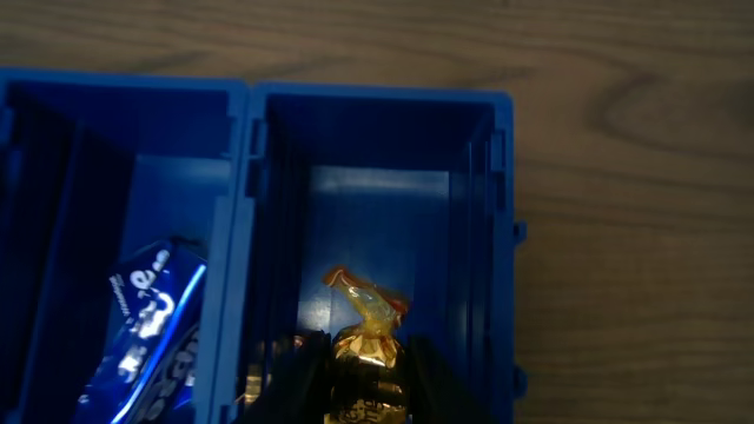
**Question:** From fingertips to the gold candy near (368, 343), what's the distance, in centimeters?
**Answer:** 1.5

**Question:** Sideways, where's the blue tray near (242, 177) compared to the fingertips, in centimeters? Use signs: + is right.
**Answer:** -5.2

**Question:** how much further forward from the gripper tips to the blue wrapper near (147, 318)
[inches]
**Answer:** 2.1

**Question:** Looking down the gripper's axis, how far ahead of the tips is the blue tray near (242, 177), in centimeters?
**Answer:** 6.1

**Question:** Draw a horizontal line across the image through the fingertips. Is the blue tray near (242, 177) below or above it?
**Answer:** above

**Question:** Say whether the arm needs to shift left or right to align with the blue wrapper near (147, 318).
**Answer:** left

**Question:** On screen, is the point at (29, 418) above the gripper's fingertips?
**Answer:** no

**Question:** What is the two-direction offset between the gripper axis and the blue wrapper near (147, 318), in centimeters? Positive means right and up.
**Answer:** (-10.3, -4.8)

